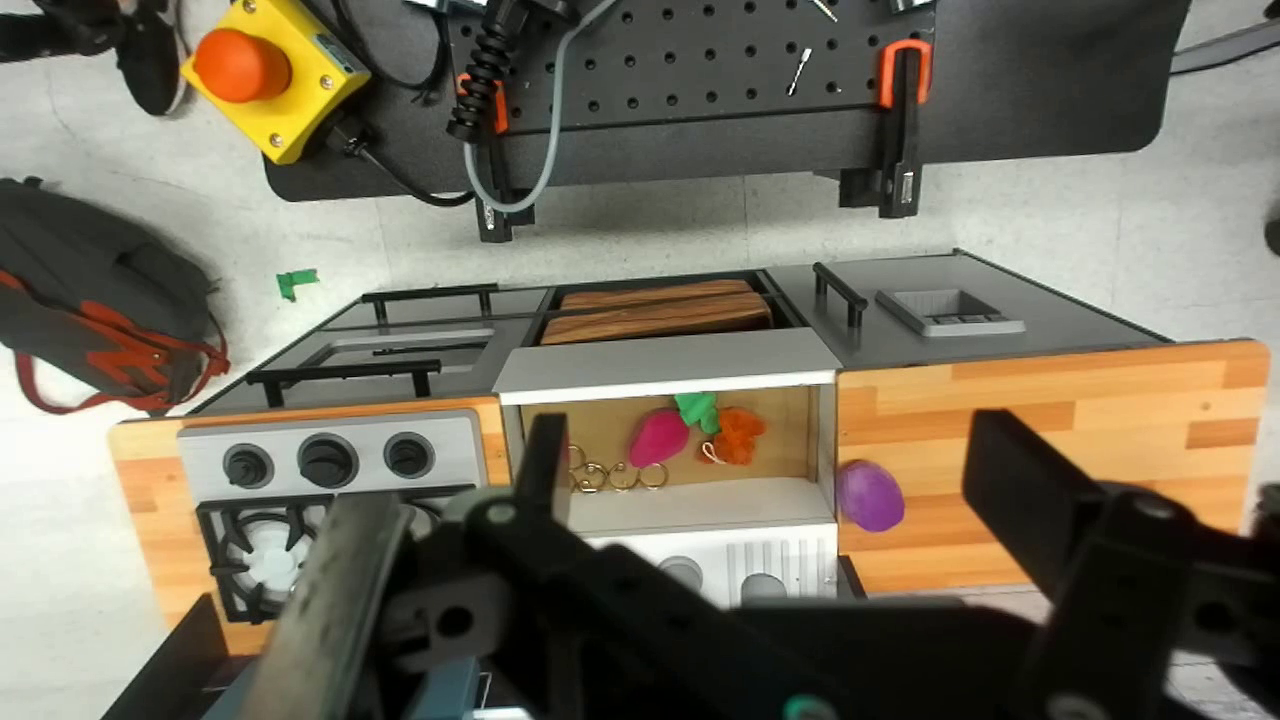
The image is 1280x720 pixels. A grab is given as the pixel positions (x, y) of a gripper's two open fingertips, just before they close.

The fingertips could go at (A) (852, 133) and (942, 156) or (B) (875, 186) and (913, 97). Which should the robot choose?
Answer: A

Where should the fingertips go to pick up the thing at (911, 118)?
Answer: [[867, 129], [926, 131]]

